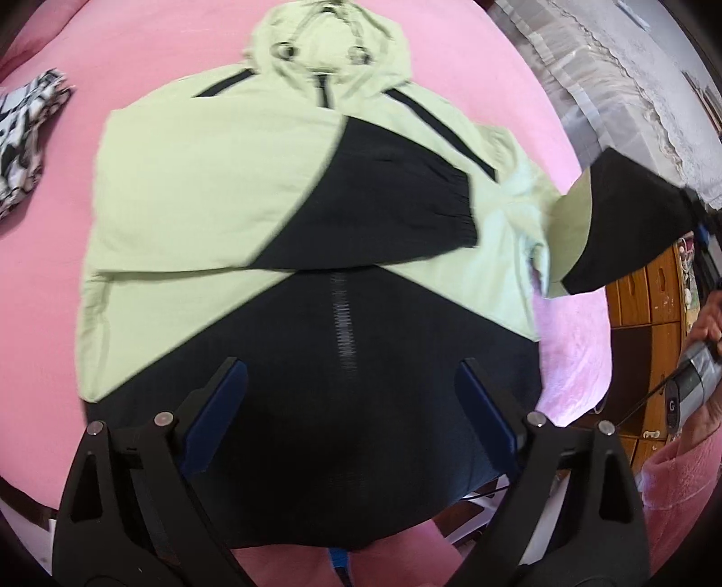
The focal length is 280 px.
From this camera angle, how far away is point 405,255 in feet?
1.053

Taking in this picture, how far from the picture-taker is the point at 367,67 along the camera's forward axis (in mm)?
359

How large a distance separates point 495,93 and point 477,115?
16.3 cm

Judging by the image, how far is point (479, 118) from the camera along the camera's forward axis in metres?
0.430

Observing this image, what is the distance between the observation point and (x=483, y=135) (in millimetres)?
419

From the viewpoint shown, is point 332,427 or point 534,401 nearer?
point 332,427

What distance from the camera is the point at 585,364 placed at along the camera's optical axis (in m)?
0.421

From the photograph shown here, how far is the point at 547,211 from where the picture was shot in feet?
1.378

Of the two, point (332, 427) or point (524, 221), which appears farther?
point (524, 221)

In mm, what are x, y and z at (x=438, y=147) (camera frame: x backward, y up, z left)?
(-383, 225, -129)

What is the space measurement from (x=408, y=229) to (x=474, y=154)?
220 millimetres

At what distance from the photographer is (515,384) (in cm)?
35.6

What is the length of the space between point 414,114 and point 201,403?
46.4 cm

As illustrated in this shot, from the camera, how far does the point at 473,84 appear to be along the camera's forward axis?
1.501 feet

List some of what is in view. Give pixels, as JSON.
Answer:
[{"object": "black-and-white patterned cloth", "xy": [23, 131]}, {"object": "pink bed", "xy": [45, 280]}, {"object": "jacket", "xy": [280, 217]}]

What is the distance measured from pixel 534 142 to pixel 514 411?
657 mm

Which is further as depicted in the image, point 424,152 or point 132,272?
point 424,152

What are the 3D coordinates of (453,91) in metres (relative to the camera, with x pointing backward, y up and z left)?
(-0.425, 0.397, -0.193)
